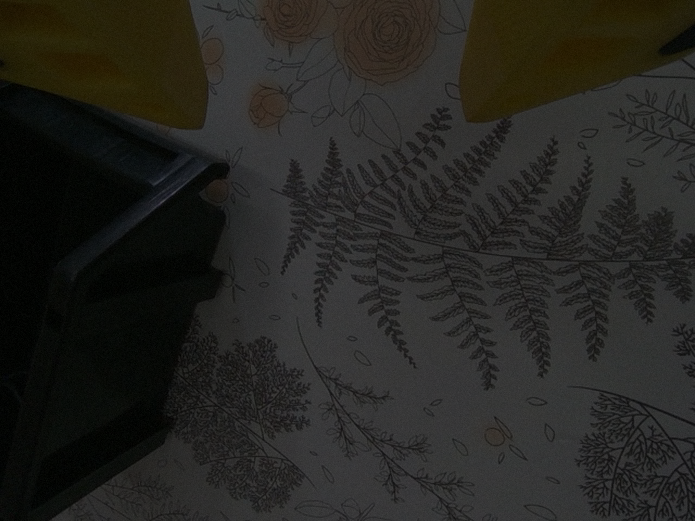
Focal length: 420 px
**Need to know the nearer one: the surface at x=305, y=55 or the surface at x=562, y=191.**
The surface at x=562, y=191

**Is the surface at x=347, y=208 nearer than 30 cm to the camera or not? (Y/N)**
Y

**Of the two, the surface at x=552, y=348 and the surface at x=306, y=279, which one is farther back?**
The surface at x=306, y=279

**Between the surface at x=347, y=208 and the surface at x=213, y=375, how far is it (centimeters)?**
About 10.8 cm

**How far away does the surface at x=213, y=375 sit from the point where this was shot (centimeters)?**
About 20.8 cm

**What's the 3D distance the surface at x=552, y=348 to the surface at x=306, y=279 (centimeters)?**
About 9.9 cm

